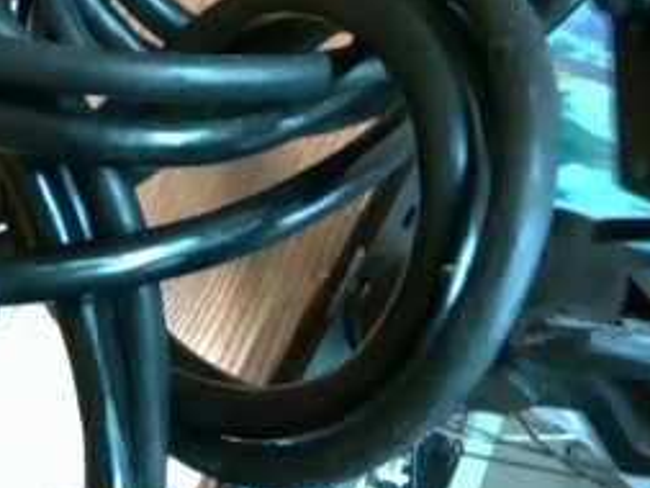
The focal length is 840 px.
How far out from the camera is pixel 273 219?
8.5cm

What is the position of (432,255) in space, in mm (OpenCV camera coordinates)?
(9, 1, 75)

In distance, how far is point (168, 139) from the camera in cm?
7.5

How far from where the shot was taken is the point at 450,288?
0.074m

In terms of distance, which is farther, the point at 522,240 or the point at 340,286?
the point at 340,286

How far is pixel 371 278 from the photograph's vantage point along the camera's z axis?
1.554 feet

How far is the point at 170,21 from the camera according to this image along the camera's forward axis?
0.308 feet

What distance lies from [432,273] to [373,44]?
0.070 ft

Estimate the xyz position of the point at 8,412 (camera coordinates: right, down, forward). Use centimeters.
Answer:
(-14.7, 7.9, 37.1)

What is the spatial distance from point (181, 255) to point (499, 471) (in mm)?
2012

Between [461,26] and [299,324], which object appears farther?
[299,324]

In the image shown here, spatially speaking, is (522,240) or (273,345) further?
(273,345)

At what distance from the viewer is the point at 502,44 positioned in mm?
75

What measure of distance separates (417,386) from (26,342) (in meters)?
0.337

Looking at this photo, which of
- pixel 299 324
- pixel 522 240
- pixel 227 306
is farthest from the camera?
pixel 299 324

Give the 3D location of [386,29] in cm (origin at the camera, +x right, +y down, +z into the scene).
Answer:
(0.5, -1.9, 7.8)

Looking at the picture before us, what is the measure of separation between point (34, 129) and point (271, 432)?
3.8 centimetres

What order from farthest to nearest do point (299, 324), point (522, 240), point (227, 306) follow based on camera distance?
point (299, 324), point (227, 306), point (522, 240)

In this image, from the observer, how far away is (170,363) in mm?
88

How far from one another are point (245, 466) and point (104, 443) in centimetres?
1.7

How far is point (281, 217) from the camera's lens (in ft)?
0.281

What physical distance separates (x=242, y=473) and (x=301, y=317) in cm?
40.1

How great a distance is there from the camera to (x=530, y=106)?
72 millimetres
